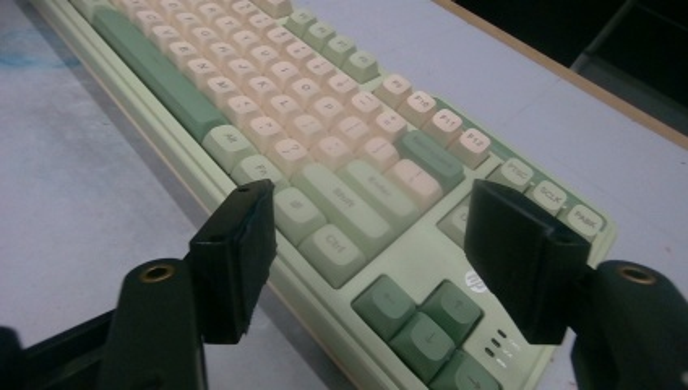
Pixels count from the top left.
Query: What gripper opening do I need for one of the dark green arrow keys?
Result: 1.5 centimetres.
